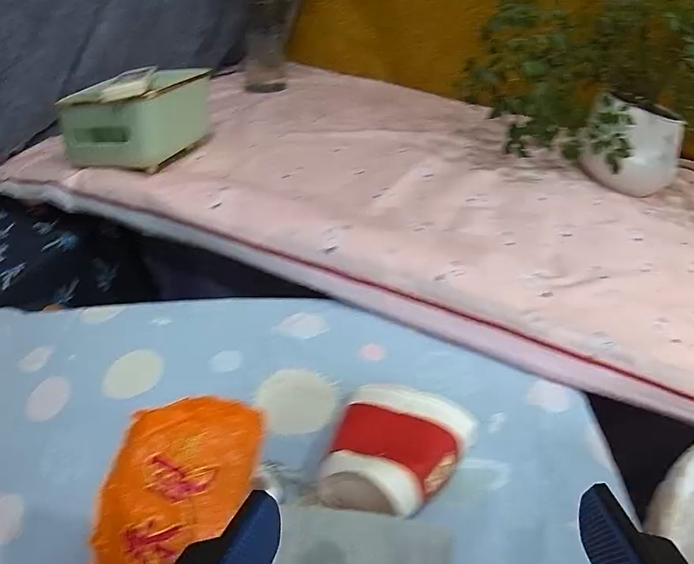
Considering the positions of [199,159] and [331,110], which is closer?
[199,159]

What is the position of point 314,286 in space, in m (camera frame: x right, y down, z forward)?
(-0.029, 0.003, 0.427)

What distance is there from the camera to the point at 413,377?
0.352 meters

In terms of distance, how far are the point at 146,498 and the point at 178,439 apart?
34 mm

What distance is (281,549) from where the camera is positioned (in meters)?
0.193

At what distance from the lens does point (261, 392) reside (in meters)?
0.338

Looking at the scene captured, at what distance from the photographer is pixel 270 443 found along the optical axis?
0.990ft

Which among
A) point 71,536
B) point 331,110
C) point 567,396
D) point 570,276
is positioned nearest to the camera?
point 71,536

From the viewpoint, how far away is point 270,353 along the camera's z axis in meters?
0.371

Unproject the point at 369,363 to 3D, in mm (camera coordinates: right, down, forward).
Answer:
(17, 62, 364)

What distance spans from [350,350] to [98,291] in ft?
1.616

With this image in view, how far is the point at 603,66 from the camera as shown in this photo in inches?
23.45

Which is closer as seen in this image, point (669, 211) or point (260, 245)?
point (260, 245)

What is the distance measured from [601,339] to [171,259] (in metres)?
0.623

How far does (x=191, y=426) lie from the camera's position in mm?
222

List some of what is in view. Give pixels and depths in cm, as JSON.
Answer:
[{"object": "red paper cup", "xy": [401, 447], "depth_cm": 25.5}, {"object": "orange wrapper", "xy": [176, 503], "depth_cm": 19.5}, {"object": "blue dotted tabletop", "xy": [36, 418], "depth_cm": 31.4}]

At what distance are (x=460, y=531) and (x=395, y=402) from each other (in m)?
0.090

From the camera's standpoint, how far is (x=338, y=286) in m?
0.415
